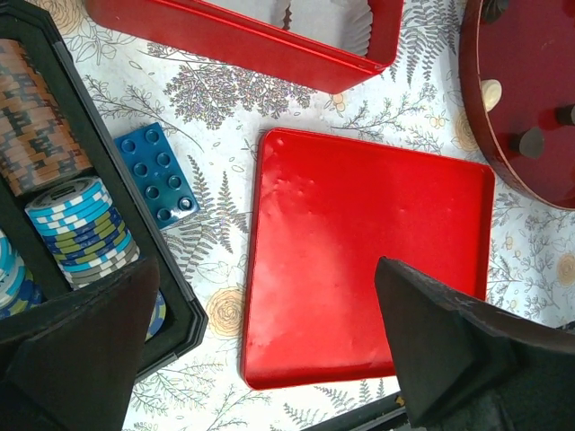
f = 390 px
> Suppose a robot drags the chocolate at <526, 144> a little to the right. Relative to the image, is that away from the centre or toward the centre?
away from the centre
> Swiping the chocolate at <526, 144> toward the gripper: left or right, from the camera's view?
left
